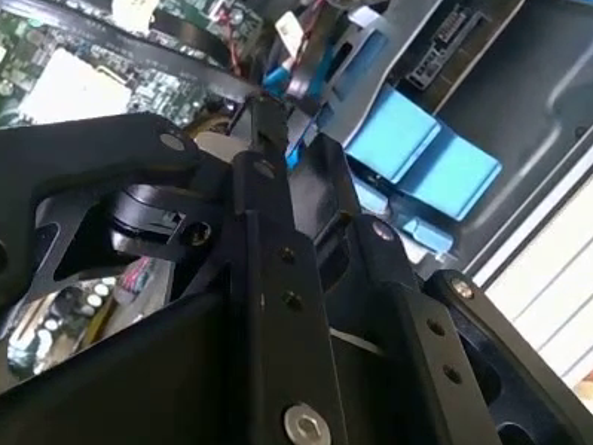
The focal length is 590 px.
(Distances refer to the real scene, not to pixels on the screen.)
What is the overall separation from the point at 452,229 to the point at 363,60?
0.073 metres

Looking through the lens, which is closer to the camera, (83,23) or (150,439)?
(150,439)

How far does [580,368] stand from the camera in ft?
1.633

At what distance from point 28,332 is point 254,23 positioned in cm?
23.1

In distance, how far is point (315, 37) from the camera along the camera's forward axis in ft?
0.693

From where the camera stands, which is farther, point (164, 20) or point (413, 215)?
point (413, 215)

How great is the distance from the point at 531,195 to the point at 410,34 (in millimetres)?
73

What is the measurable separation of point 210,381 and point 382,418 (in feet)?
0.080

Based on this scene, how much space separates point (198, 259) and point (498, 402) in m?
0.058

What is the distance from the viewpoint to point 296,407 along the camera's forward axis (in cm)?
6.8

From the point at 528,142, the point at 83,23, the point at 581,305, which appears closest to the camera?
the point at 83,23

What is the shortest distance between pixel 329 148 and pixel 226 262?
0.205ft

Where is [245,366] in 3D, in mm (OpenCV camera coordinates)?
(-6, 17, 72)

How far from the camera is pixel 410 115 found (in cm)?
19.6

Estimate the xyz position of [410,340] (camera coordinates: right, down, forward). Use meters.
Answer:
(0.017, 0.017, 0.088)

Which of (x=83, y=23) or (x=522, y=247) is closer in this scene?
(x=83, y=23)

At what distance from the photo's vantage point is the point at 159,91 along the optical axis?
1.024 feet

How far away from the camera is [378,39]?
0.725 feet

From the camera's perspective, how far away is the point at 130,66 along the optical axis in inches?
11.90

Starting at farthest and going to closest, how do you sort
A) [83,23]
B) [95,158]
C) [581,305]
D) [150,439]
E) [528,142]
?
[581,305] → [528,142] → [83,23] → [95,158] → [150,439]

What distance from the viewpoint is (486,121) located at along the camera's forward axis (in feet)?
0.846

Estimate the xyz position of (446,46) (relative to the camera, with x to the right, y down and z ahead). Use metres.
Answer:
(0.049, -0.058, 0.192)

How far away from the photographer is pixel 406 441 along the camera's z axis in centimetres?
7.9
